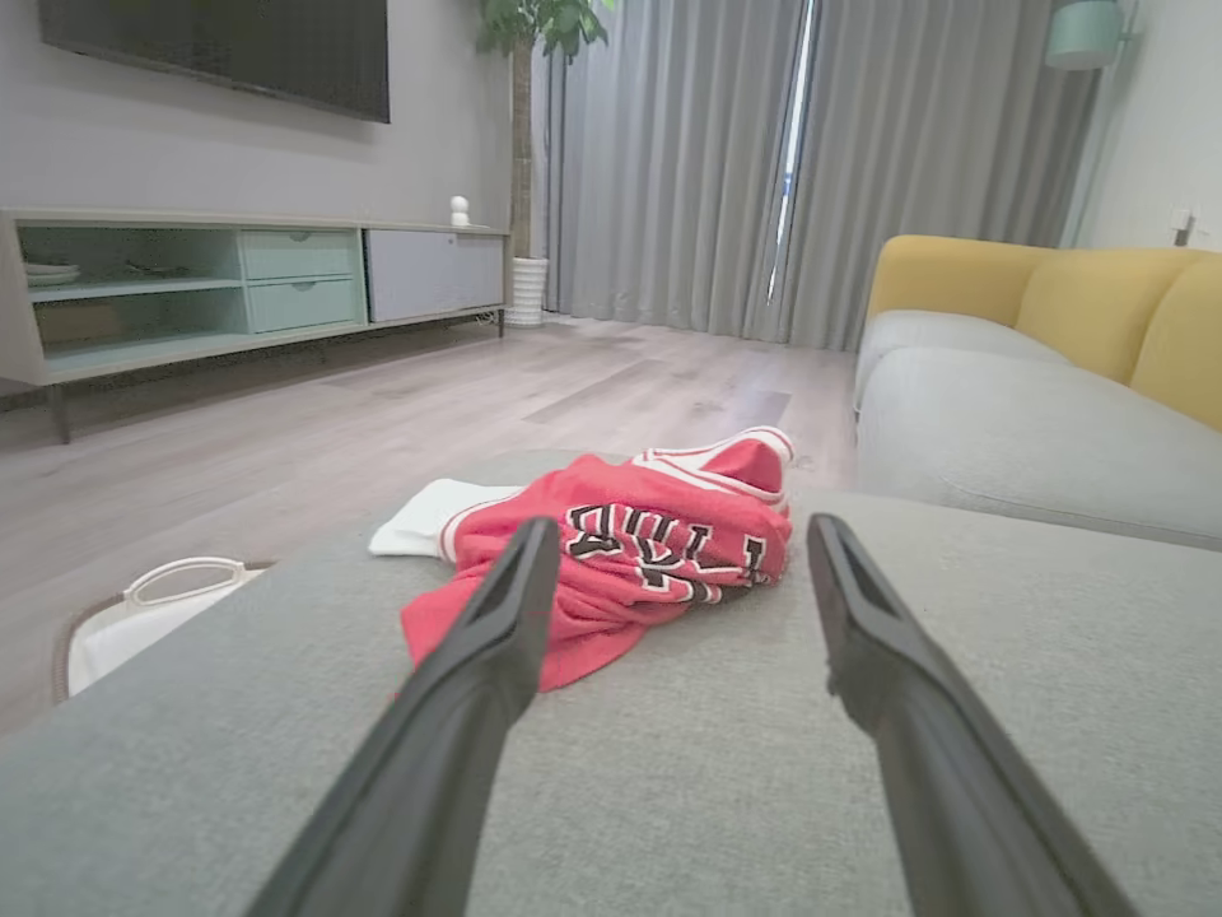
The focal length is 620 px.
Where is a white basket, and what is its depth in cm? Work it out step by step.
Position in the image: (122, 625)
Edges: (53, 669), (225, 558)
Apparent size = √((225 - 53)² + (669 - 558)²) = 205 px
Actual size ≈ 21.7 cm
Distance from the camera = focal length · actual size / apparent size = 620 · 21.7 / 205 = 65.6 cm
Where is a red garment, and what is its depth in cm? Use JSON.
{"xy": [676, 530], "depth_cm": 32.5}
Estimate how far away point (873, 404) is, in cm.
138.5
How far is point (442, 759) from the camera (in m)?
0.06
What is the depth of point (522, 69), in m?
3.00
